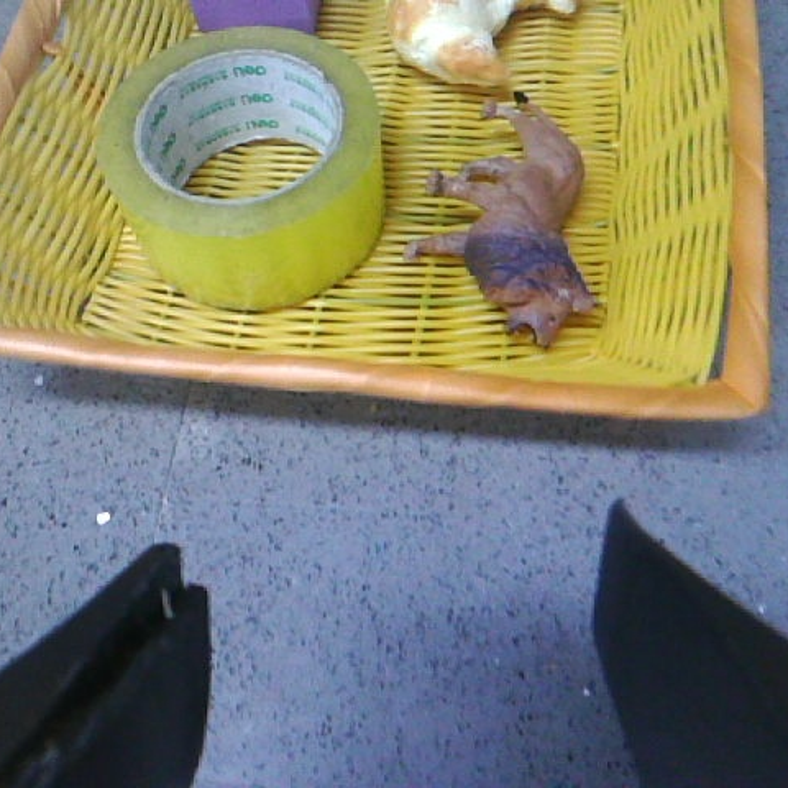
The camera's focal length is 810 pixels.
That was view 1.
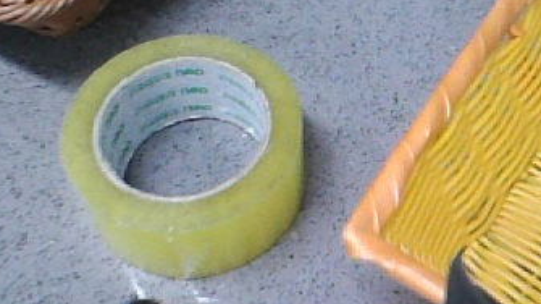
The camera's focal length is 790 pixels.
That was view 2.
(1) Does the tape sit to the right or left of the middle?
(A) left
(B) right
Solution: A
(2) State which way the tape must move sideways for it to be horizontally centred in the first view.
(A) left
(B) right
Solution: B
